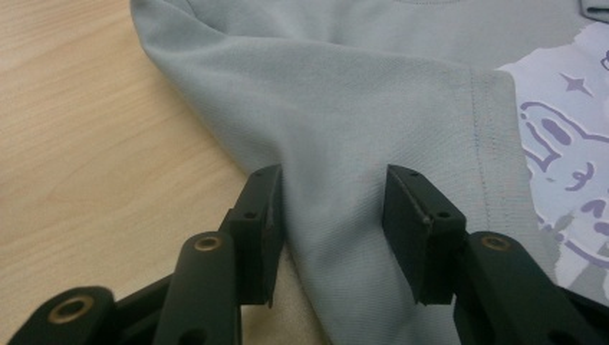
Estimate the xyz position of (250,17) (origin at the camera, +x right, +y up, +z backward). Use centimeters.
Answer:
(-2.5, 7.1, -14.3)

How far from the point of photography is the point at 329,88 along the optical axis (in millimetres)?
117

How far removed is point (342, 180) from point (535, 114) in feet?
0.335

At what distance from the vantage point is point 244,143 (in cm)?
10.2

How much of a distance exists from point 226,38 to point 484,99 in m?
0.110

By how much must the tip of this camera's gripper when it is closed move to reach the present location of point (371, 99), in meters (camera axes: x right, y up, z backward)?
(0.015, 0.035, -0.004)

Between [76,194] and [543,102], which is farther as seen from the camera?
[543,102]

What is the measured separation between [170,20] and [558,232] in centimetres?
16.7

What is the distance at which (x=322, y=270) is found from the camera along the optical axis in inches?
3.30

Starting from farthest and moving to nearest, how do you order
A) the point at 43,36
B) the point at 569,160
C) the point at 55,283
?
1. the point at 43,36
2. the point at 569,160
3. the point at 55,283

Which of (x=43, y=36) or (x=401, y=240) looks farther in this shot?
(x=43, y=36)

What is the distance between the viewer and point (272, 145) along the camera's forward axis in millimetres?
100

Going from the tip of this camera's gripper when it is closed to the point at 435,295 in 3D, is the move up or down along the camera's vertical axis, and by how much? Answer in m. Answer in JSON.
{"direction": "down", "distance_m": 0.021}

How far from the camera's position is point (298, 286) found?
94 millimetres

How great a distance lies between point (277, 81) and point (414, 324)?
9.0 cm

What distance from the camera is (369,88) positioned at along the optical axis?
120mm

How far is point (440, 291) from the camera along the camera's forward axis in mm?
72

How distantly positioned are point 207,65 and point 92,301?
89 millimetres

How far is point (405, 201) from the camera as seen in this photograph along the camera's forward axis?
8.0 centimetres

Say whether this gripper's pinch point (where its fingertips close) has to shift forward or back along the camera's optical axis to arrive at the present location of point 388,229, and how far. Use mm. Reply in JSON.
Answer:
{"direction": "back", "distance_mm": 23}

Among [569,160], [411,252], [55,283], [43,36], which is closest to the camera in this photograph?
[411,252]

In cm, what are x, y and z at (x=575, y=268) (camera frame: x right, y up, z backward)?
(9.0, -3.2, -10.3)

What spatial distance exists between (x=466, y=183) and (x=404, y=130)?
30mm

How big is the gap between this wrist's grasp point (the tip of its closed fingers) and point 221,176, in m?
0.040

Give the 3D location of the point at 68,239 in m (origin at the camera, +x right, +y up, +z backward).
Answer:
(-0.080, -0.023, -0.105)

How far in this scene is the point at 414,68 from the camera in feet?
0.413

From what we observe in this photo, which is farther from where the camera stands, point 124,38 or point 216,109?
point 124,38
